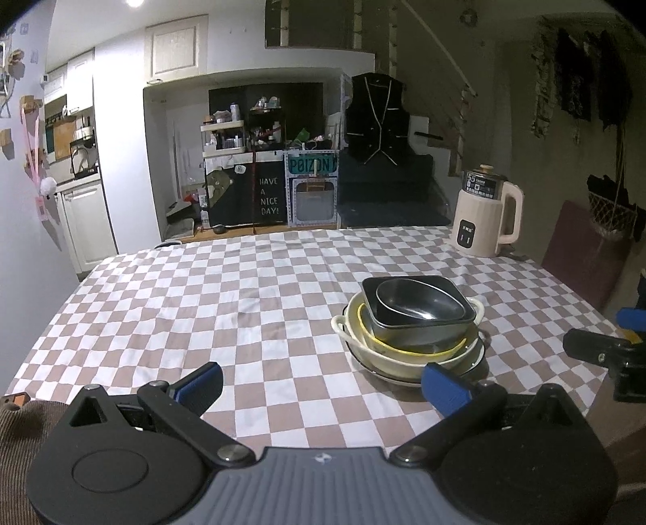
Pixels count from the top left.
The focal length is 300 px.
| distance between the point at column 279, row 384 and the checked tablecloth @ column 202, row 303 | 0.24m |
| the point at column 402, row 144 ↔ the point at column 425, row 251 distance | 1.66m |
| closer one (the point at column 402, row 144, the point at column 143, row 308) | the point at column 143, row 308 |
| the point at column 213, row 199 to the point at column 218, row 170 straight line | 0.23m |
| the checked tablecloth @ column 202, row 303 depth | 0.52m |
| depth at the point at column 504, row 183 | 0.60m |
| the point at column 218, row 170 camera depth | 2.00m |
